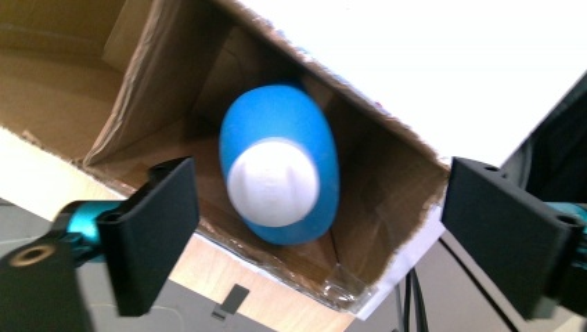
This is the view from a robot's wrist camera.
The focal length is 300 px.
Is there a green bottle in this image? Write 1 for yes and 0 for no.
0

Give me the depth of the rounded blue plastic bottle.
10.8 centimeters

